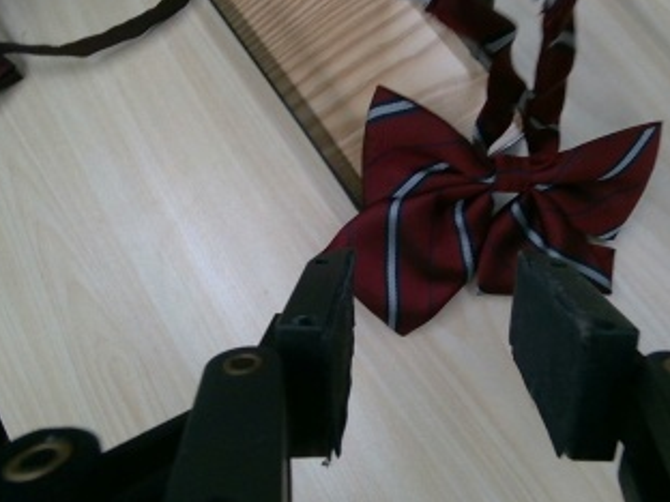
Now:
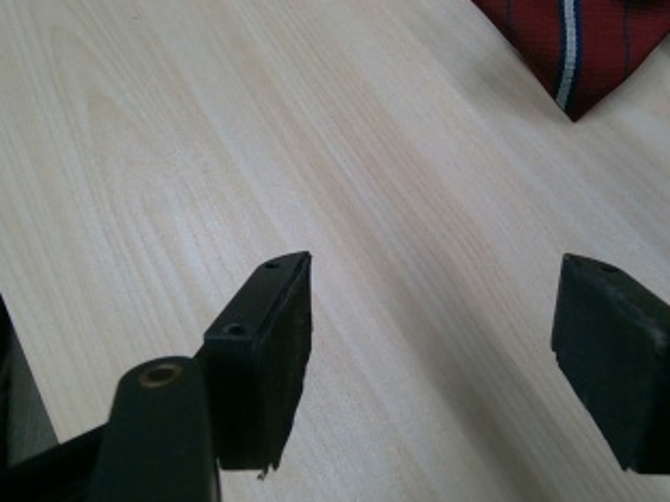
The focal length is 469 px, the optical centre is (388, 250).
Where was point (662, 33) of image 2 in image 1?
[452, 292]
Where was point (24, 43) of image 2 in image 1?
[15, 234]
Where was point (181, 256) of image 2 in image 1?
[139, 413]
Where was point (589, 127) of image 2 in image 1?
[413, 340]
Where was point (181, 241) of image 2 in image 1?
[139, 402]
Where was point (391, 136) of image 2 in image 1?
hidden
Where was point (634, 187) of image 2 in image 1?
[437, 384]
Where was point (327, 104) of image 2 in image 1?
[240, 307]
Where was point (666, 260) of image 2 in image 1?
[453, 435]
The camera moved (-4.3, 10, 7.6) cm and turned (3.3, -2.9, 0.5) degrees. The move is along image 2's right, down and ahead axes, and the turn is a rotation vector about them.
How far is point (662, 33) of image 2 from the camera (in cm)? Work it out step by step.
Same point in image 1: (452, 292)
Lens distortion: small
Corrected for the turn = (452, 292) rotated by (-3.3, 2.9, -0.5) degrees = (477, 319)
Parallax in y = 319 - 33 = 286 px
Pixels from centre = 319 - 250 = 69 px
Depth = (focal length × move down - pixels from centre × move ahead) / parallax = (469 × 10 - 69 × 7.6) / 286 = (4690 - 524.4) / 286 = 4165.6 / 286 = 14.6 cm
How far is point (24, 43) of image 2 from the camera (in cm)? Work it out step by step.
Same point in image 1: (15, 234)
Lens distortion: small
Corrected for the turn = (15, 234) rotated by (-3.3, 2.9, -0.5) degrees = (52, 264)
Parallax in y = 264 - 43 = 221 px
Pixels from centre = 264 - 250 = 14 px
Depth = (focal length × move down - pixels from centre × move ahead) / parallax = (469 × 10 - 14 × 7.6) / 221 = (4690 - 106.4) / 221 = 4583.6 / 221 = 20.7 cm
